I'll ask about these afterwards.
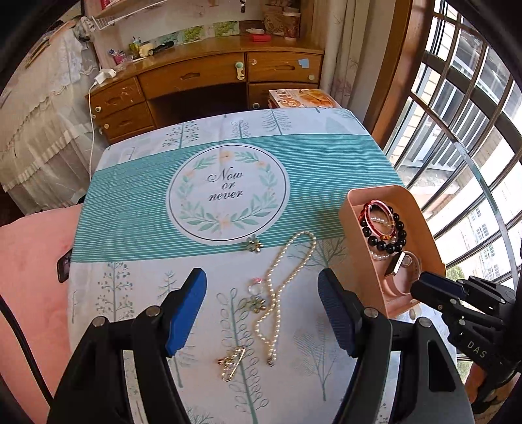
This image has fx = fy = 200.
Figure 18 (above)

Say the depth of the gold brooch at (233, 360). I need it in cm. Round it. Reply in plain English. From where the picture was taken, the gold brooch at (233, 360) is about 20 centimetres away.
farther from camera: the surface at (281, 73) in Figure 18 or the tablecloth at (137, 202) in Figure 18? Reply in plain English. Comparing the surface at (281, 73) in Figure 18 with the tablecloth at (137, 202) in Figure 18, the object at greater depth is the surface at (281, 73) in Figure 18.
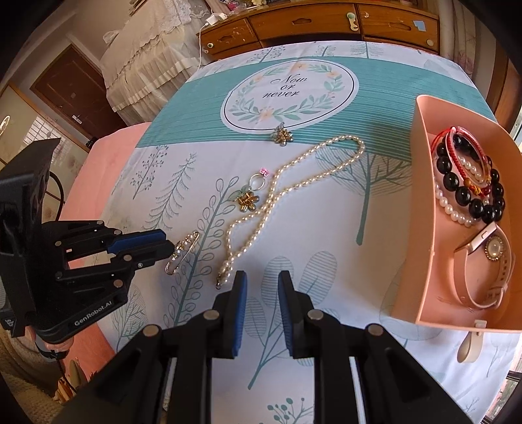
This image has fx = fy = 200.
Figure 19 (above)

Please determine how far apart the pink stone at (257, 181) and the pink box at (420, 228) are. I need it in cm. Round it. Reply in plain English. From the pink stone at (257, 181) to the pink box at (420, 228) it is 14 centimetres.
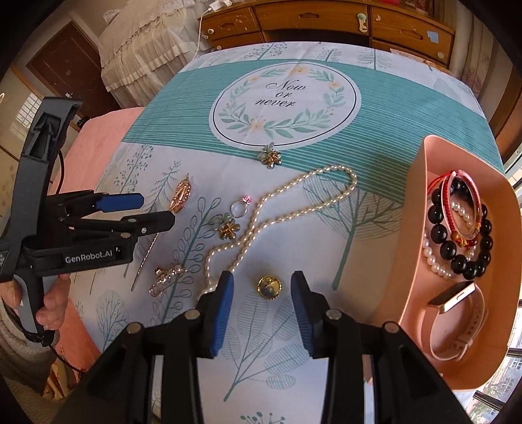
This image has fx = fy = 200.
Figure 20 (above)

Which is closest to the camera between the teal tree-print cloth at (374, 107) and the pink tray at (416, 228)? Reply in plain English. Between the pink tray at (416, 228) and the teal tree-print cloth at (374, 107), the nearer to the camera turns out to be the pink tray.
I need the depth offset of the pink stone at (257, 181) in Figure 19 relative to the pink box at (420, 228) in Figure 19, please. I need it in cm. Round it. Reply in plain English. The depth of the pink stone at (257, 181) in Figure 19 exceeds that of the pink box at (420, 228) in Figure 19 by 9 centimetres.
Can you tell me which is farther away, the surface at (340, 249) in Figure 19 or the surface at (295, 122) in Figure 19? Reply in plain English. Of the surface at (340, 249) in Figure 19 and the surface at (295, 122) in Figure 19, the more remote from the camera is the surface at (295, 122) in Figure 19.
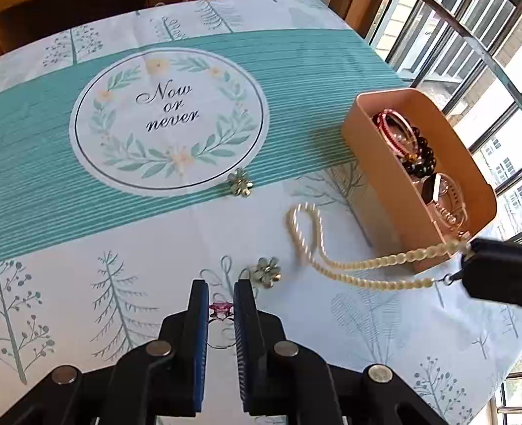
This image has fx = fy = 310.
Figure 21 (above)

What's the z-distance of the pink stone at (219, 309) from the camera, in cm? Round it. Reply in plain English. The picture puts the pink stone at (219, 309) at a depth of 22 centimetres.
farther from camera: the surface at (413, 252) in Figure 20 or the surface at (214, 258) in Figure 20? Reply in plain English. Comparing the surface at (413, 252) in Figure 20 with the surface at (214, 258) in Figure 20, the object at greater depth is the surface at (214, 258) in Figure 20.
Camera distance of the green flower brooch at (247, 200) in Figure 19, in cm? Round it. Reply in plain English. The scene depth at the green flower brooch at (247, 200) in Figure 19 is 18 centimetres.
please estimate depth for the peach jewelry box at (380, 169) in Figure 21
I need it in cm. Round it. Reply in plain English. The camera sees the peach jewelry box at (380, 169) in Figure 21 at a depth of 28 centimetres.
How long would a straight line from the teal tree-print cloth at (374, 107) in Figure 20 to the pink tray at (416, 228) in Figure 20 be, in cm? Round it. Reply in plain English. The teal tree-print cloth at (374, 107) in Figure 20 and the pink tray at (416, 228) in Figure 20 sit about 16 centimetres from each other.
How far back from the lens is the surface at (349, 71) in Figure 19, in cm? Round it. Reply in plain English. The depth of the surface at (349, 71) in Figure 19 is 20 centimetres.
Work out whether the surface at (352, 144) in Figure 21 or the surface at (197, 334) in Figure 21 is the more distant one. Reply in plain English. Depth comparison of the surface at (352, 144) in Figure 21 and the surface at (197, 334) in Figure 21: the farther is the surface at (352, 144) in Figure 21.
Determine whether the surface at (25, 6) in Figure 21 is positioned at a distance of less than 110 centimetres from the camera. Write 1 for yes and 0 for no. 1
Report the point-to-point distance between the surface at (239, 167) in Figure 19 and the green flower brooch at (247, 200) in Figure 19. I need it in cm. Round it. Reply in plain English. Between the surface at (239, 167) in Figure 19 and the green flower brooch at (247, 200) in Figure 19, the distance is 5 centimetres.
